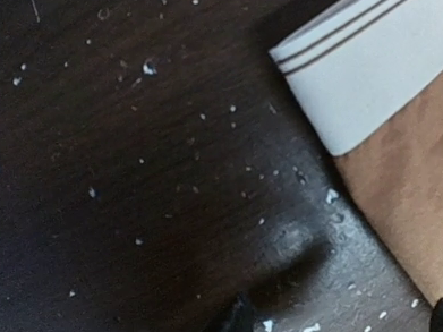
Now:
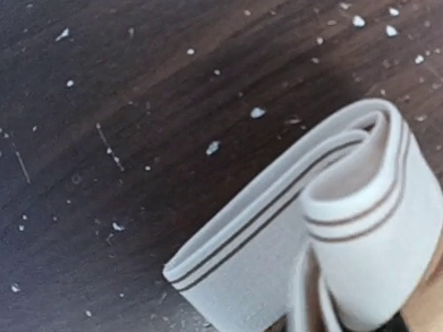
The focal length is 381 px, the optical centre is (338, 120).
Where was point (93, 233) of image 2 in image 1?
[115, 79]
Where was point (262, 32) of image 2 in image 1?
out of view
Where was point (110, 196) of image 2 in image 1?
[145, 33]
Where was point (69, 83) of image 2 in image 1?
out of view
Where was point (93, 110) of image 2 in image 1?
out of view
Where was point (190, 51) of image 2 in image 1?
out of view
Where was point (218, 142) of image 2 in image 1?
out of view
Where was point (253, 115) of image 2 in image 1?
out of view
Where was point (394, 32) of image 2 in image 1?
out of view
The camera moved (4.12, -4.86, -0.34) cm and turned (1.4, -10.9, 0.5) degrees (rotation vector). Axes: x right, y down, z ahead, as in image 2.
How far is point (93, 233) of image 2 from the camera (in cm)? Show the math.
Same point in image 1: (115, 79)
Lens distortion: too large to triangulate
Estimated depth ~ 11.1 cm
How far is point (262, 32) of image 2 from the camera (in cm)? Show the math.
Same point in image 1: out of view, so can't triangulate
Estimated depth ~ 12.3 cm
